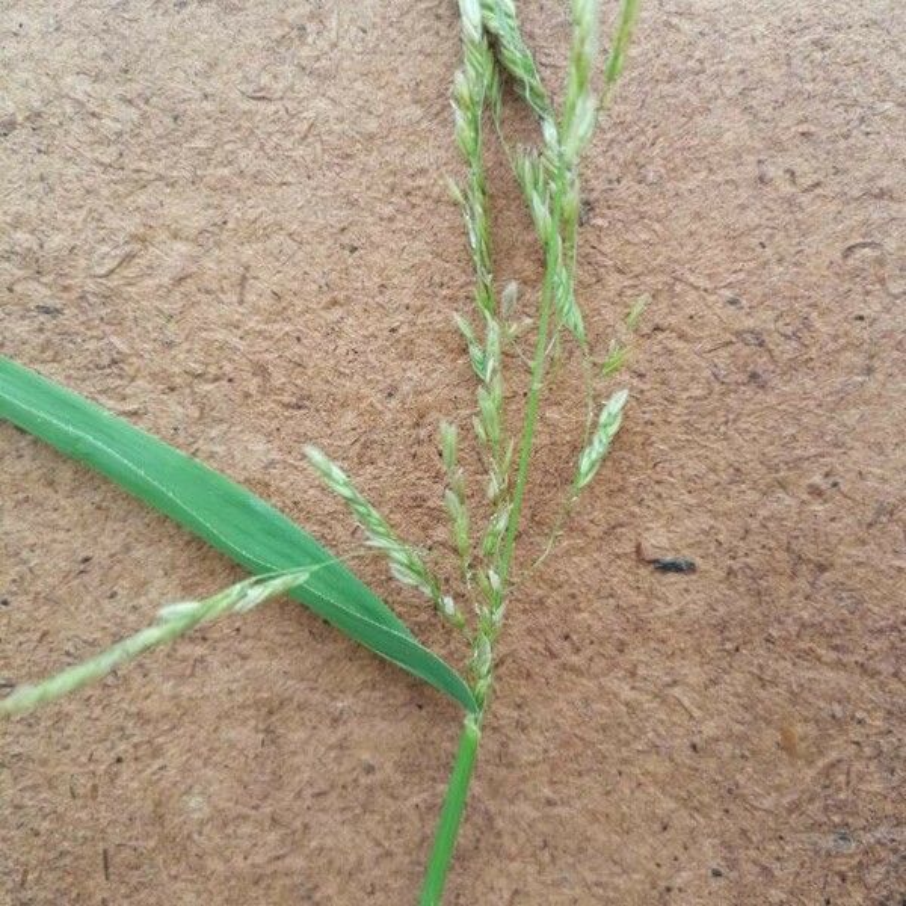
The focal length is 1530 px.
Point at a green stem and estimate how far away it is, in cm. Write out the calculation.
Position in the image: (532, 396)
Opposite edges: (505, 586), (559, 194)
Apparent size = sqrt((559 - 505)**2 + (586 - 194)**2) = 396 px
Physical size ~ 4.5 cm
Distance from the camera = focal length * physical size / apparent size = 1530 * 4.5 / 396 = 17.4 cm
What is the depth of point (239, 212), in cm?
20.0
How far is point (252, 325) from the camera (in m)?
0.200
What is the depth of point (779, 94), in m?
0.198
